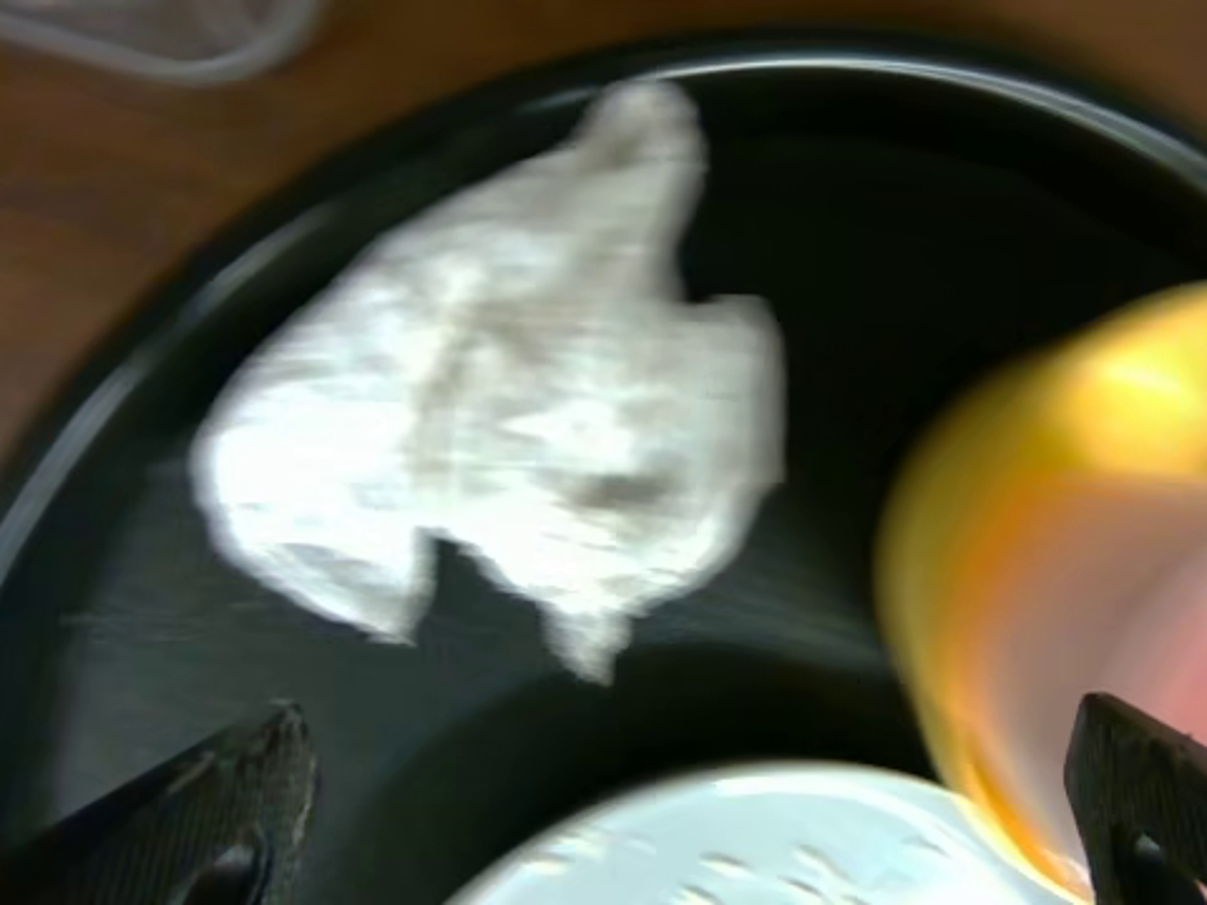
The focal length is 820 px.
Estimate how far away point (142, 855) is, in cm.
6.7
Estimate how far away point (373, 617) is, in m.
0.17
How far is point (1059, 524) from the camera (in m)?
0.13
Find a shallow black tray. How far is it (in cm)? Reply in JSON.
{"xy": [951, 202], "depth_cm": 17.9}
